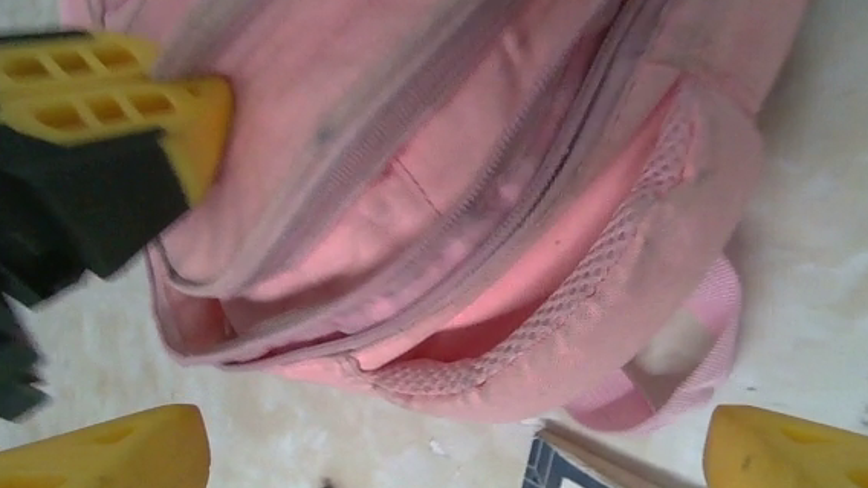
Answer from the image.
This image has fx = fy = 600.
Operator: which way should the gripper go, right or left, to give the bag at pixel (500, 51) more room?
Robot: left
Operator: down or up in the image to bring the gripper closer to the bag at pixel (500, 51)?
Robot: up
